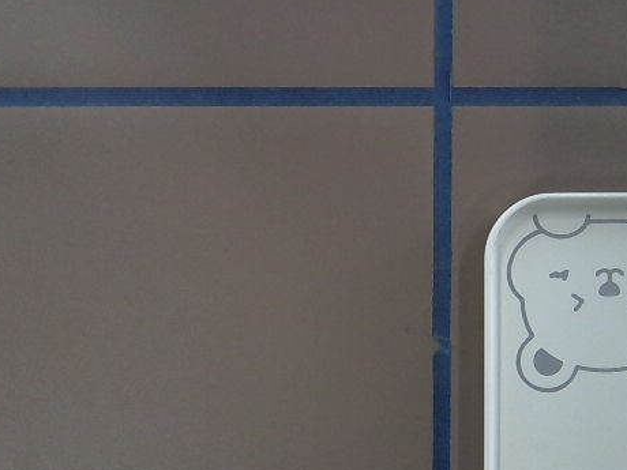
Point (255, 142) is how far from the camera? Answer in mm. Leave out the unit.

344

Check whether the distance from the camera to point (273, 384) is below 200 millimetres. Reply YES or NO.

NO.

Please verify whether the lens is less than 240 millimetres from point (78, 386). Reply YES or NO.

NO.

is the camera less than 200 millimetres away from point (462, 394)
Reply YES or NO.

NO.

Distance of point (611, 262) relative to point (255, 142)? Answer in mm. Leave out the unit.

204

If you measured straight from point (266, 289) to point (273, 384) with a ruler, what would you get? Answer in mm. Leave out the unit.

53

Distance, point (462, 394) to point (593, 61)? Answer in mm. Leave out the unit.

194

100 millimetres — is point (266, 289) closer than that to the camera? Reply YES or NO.

NO.

